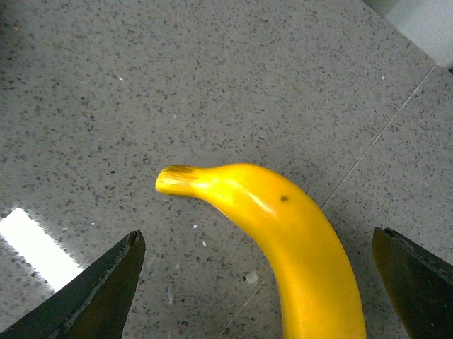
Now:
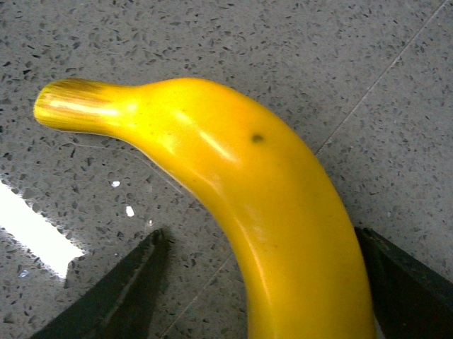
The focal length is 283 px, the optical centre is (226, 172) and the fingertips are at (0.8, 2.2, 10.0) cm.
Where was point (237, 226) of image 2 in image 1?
[272, 250]
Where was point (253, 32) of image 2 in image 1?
[277, 126]
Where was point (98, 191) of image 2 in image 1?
[184, 231]
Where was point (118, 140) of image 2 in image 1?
[196, 199]
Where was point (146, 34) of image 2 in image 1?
[211, 132]
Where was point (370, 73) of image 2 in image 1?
[359, 148]
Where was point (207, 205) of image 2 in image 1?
[254, 238]
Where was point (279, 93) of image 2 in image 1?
[296, 165]
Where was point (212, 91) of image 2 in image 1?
[256, 172]
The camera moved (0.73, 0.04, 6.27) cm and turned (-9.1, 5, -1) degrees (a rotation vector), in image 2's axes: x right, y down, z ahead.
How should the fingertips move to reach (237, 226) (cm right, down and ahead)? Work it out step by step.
In image 1: (272, 250)
Lens distortion: small
With the camera's turn undone = (272, 250) rotated by (9.1, -5, 1) degrees = (245, 203)
Parallax in y = 203 - 226 = -23 px
Pixels from centre = 203 - 172 = 31 px
Depth = (focal length * move down - pixels from centre * move ahead) / parallax = (283 * 0.04 - 31 * 6.27) / (-23) = (11.32 - 194.37) / (-23) = -183.05 / (-23) = 8.0 cm
Right of the camera = (x - centre x) * depth / focal length = (237 - 226) * 8.0 / 283 = 0.3 cm
Down from the camera = (y - centre y) * depth / focal length = (226 - 172) * 8.0 / 283 = 1.5 cm
From the fingertips = (right, down, depth) - fingertips = (0.3, 1.5, 8.0) - (0.8, 2.2, 10.0) = (-0.5, -0.7, -2.0) cm
Would closing now pinch that exact spot? maybe
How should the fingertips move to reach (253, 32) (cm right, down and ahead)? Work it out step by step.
In image 1: (277, 126)
Lens distortion: small
With the camera's turn undone = (277, 126) rotated by (9.1, -5, 1) degrees = (254, 80)
Parallax in y = 80 - 32 = 48 px
Pixels from centre = 80 - 172 = -92 px
Depth = (focal length * move down - pixels from centre * move ahead) / parallax = (283 * 0.04 - (-92) * 6.27) / 48 = (11.32 - (-576.84)) / 48 = 588.16 / 48 = 12.3 cm
Right of the camera = (x - centre x) * depth / focal length = (253 - 226) * 12.3 / 283 = 1.2 cm
Down from the camera = (y - centre y) * depth / focal length = (32 - 172) * 12.3 / 283 = -6.1 cm
From the fingertips = (right, down, depth) - fingertips = (1.2, -6.1, 12.3) - (0.8, 2.2, 10.0) = (0.4, -8.3, 2.3) cm
Would closing now pinch that exact spot? no
